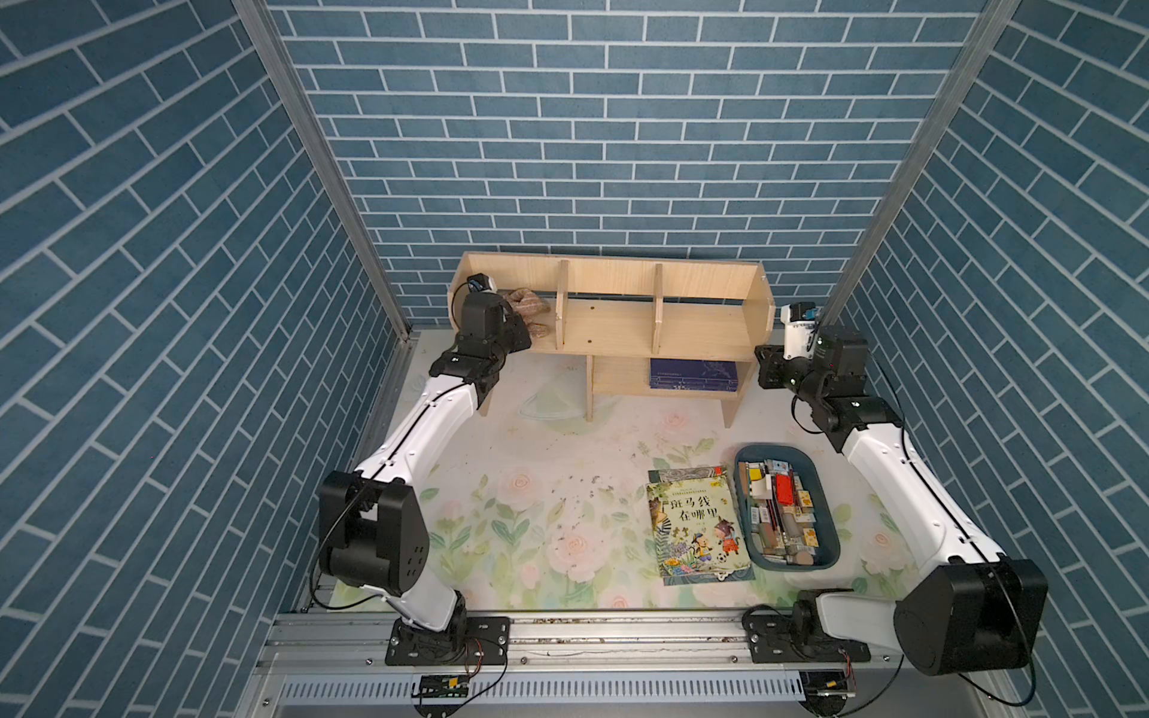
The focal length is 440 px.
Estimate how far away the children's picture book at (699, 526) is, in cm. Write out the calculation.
Physical size ≈ 16.8 cm
Edge pixels: (657, 532), (741, 519)
Apparent size = √((741 - 657)² + (532 - 519)²) = 85 px
Distance from the camera = focal length · physical size / apparent size = 440 · 16.8 / 85 = 87.0 cm
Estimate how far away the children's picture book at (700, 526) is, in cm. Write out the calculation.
Physical size ≈ 23.1 cm
Edge pixels: (691, 467), (709, 584)
Apparent size = √((709 - 691)² + (584 - 467)²) = 118 px
Distance from the camera = focal length · physical size / apparent size = 440 · 23.1 / 118 = 86.1 cm
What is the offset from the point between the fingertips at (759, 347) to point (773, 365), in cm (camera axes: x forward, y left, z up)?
-10.1, 1.5, -3.4
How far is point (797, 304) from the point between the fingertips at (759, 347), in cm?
13.5
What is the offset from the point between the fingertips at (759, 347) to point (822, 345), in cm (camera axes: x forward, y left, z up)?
-20.0, -1.5, -0.6
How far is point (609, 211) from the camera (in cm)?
99.4
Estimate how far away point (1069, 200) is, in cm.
61.8
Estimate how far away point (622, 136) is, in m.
0.87
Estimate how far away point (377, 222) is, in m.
1.01
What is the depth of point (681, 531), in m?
0.87
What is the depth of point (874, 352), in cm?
105.5
